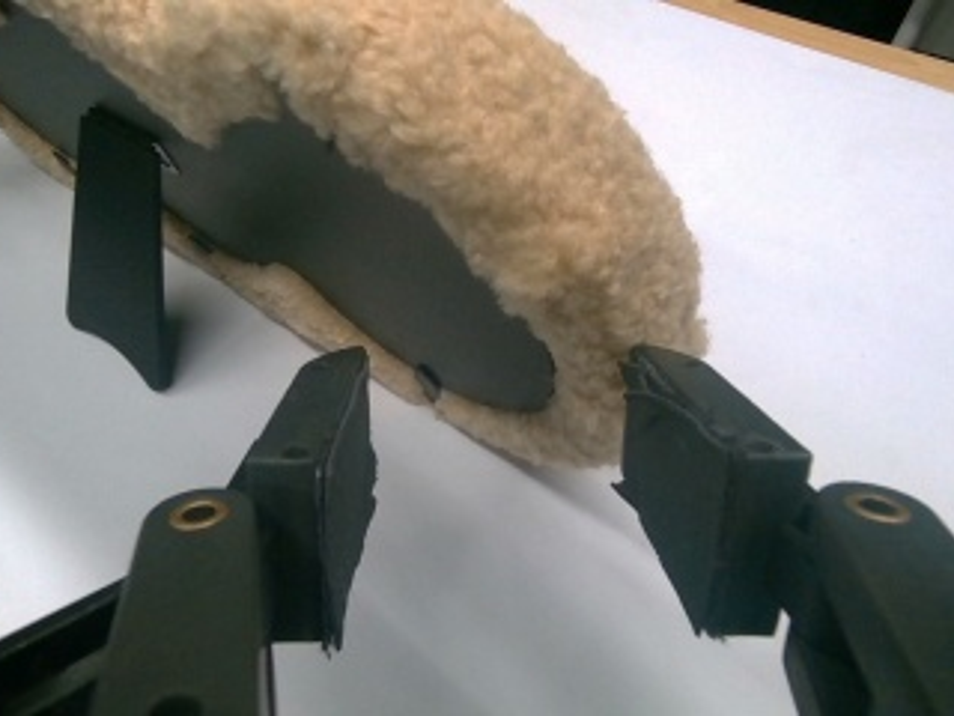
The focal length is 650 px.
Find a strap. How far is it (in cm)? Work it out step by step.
Position in the image: (117, 249)
Edge pixels: (104, 105), (124, 355)
Size in the image = √((124 − 104)² + (355 − 105)²) = 251 px
Physical size ≈ 7.6 cm
Distance from the camera = focal length × physical size ÷ size in the image = 650 × 7.6 ÷ 251 = 19.7 cm
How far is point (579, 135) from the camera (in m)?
0.12
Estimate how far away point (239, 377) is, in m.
0.20
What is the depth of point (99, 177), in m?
0.20
